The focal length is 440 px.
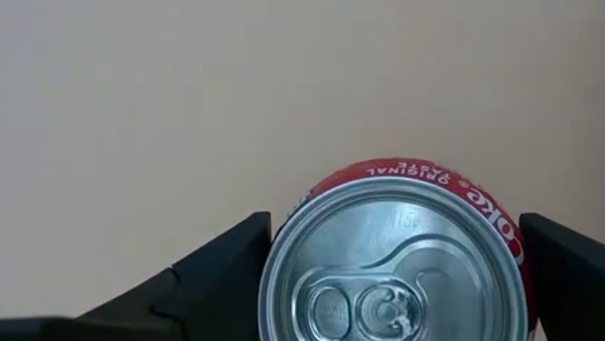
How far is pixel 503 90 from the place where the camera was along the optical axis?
0.220m

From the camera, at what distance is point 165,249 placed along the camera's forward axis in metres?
0.218

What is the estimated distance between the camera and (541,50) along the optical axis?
22.2cm

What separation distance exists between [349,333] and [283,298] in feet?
0.050

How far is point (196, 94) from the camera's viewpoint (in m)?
0.231

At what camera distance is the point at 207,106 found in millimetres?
229

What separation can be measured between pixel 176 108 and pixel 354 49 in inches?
3.84

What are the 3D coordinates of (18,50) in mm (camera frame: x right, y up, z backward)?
(-146, 62, -241)

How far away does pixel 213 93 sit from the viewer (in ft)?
0.756

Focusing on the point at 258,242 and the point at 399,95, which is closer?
the point at 258,242

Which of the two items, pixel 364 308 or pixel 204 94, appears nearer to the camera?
pixel 364 308

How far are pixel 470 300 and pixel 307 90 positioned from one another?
161mm

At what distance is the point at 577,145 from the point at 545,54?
0.053 m

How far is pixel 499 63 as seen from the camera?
222mm

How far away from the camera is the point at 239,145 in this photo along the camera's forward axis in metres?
0.225

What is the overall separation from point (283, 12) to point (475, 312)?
0.638ft

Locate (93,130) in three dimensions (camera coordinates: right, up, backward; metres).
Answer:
(-0.104, 0.020, -0.231)

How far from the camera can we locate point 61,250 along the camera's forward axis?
221 mm

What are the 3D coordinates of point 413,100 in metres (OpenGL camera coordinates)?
(0.059, 0.037, -0.223)

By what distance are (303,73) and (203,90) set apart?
53 mm

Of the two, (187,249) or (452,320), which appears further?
(187,249)
